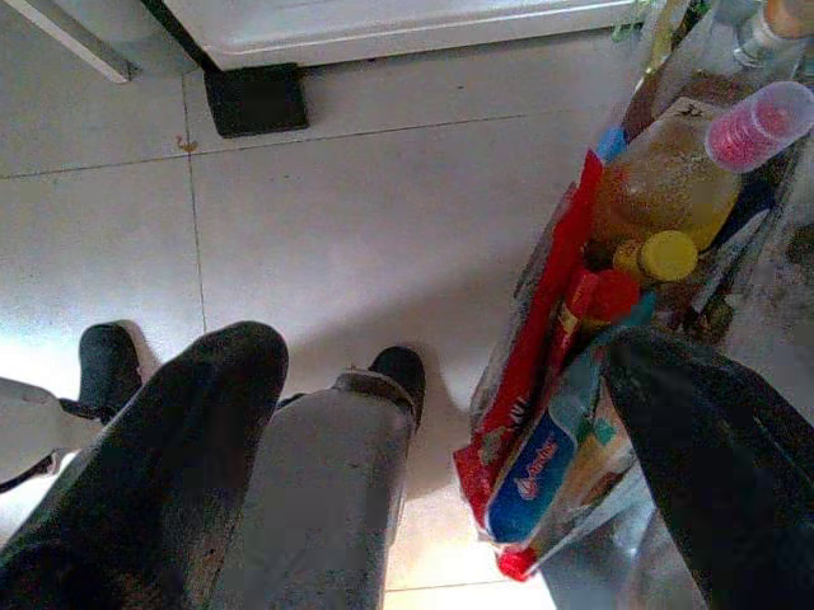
(1) The red cap @ (614, 292) — how wide is it in reality? Tell me briefly.
Solution: About 20 mm.
